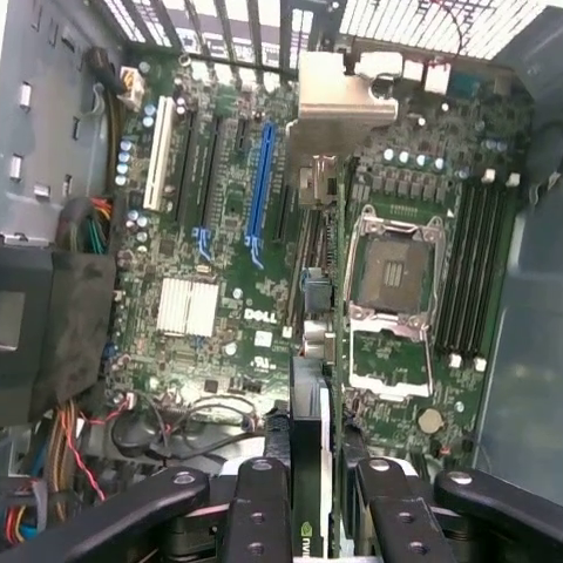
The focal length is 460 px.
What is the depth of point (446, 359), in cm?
37.6
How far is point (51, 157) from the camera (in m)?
0.281
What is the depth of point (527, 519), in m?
0.084
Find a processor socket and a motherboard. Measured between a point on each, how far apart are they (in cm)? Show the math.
Processor socket: at (389, 283), depth ≈ 37.2 cm
Motherboard: at (241, 291), depth ≈ 37.0 cm
Difference in the image plane ≈ 12.0 cm
Depth difference = 37.2 − 37.0 = 0.2 cm
Distance = √(difference in the image plane² + depth difference²) = √(12.0² + 0.2²) = 12.0 cm
